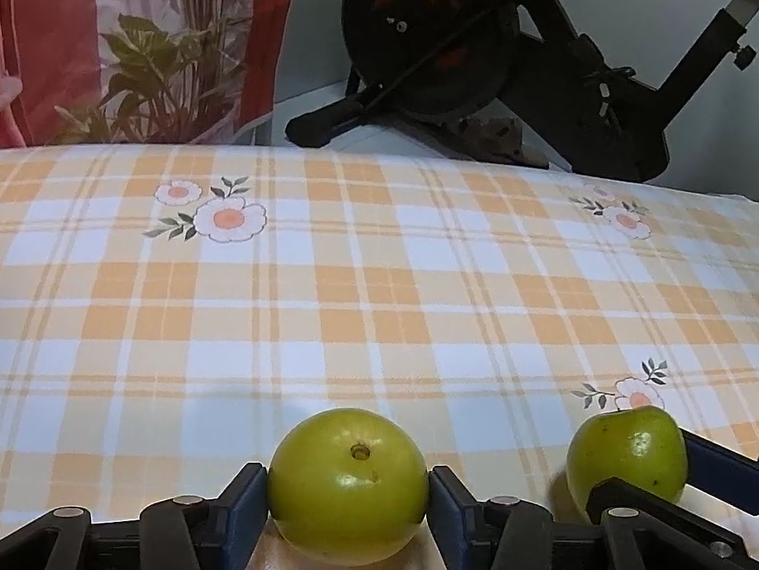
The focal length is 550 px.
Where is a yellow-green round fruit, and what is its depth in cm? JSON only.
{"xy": [349, 482], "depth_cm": 13.9}
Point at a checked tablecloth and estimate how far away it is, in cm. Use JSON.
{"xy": [282, 306], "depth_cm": 24.2}
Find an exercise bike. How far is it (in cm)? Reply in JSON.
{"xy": [502, 30], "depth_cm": 97.2}
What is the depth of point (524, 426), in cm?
21.8
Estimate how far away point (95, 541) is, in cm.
8.8
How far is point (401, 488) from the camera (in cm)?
14.2
